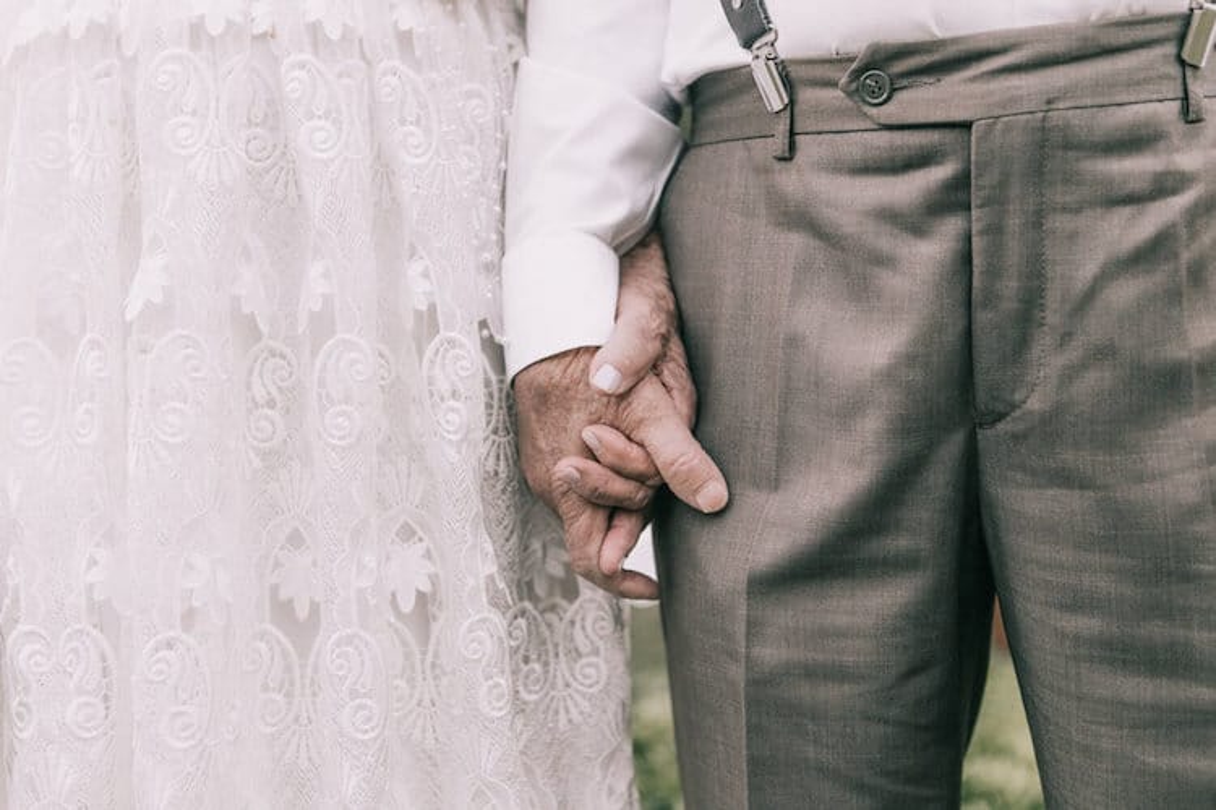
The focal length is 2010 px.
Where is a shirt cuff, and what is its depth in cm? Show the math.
Location: (556, 297)
Endpoints: (508, 378), (595, 238)
Size in the image = sqrt((595 - 508)^2 + (378 - 238)^2) = 165 px
Real size: about 9.8 cm
Distance from the camera = focal length * real size / size in the image = 2010 * 9.8 / 165 = 119.4 cm
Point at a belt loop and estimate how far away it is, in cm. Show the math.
Location: (785, 128)
Endpoints: (782, 159), (787, 76)
Size in the image = sqrt((787 - 782)^2 + (159 - 76)^2) = 83 px
Real size: about 4.7 cm
Distance from the camera = focal length * real size / size in the image = 2010 * 4.7 / 83 = 113.8 cm
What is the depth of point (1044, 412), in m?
1.07
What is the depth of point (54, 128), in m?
1.14
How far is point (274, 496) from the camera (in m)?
1.16
